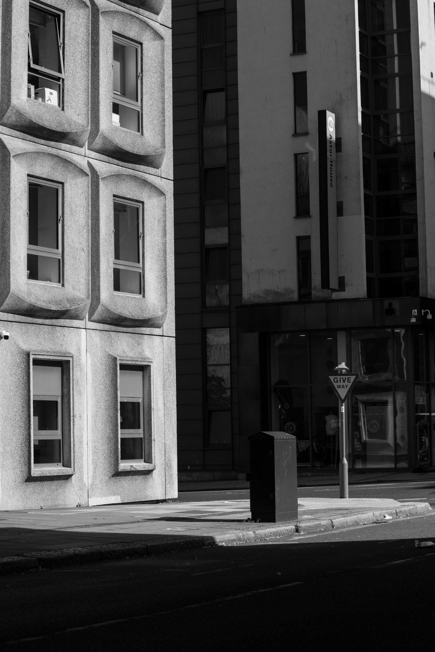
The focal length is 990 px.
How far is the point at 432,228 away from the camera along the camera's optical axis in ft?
115

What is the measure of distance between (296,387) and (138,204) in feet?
50.2

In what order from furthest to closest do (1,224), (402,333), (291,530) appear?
(402,333) > (1,224) > (291,530)

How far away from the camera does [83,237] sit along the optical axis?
1959cm

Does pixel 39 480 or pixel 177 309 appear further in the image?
pixel 177 309

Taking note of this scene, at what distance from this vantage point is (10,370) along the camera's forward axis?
17672mm

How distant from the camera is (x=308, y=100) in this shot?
3503 centimetres

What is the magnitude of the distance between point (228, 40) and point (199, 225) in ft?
22.9

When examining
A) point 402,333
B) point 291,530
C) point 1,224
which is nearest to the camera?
point 291,530

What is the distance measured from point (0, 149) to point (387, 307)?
725 inches

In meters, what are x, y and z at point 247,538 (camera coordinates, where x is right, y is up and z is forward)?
(0.41, -2.90, 13.52)

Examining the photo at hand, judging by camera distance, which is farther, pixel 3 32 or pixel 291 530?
pixel 3 32

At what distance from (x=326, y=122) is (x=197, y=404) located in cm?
1097

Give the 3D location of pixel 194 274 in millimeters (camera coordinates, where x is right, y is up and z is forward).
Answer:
(-855, 1903, 36219)

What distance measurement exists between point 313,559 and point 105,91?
479 inches

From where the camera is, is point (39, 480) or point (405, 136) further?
point (405, 136)

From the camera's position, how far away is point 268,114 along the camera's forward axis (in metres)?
35.7

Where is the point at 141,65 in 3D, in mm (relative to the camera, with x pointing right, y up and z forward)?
(-1648, 5623, 21375)

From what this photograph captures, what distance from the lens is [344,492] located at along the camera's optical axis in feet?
67.0

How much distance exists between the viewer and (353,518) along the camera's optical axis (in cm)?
1572

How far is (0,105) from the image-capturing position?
1794cm

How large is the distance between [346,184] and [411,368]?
6.71 m

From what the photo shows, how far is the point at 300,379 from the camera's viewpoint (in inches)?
1372
